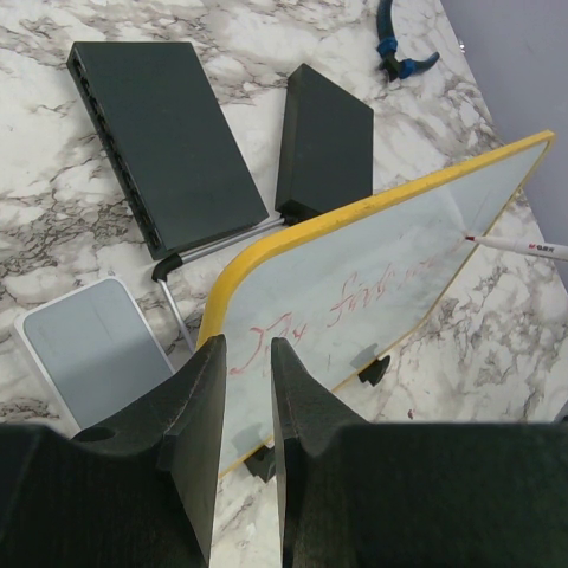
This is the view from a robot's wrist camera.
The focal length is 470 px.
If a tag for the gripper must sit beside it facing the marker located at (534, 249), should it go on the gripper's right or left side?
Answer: right
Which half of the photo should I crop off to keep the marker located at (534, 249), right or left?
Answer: left
